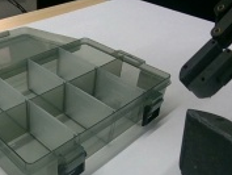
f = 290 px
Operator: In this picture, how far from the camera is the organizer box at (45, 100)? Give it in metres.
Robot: 0.332 m
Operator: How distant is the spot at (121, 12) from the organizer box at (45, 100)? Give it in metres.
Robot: 0.450 m
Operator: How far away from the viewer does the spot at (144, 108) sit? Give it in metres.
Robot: 0.355 m
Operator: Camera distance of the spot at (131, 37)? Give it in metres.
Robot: 0.597 m
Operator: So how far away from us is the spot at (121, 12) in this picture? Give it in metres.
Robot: 0.725 m
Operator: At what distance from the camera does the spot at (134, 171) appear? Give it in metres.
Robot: 0.275 m
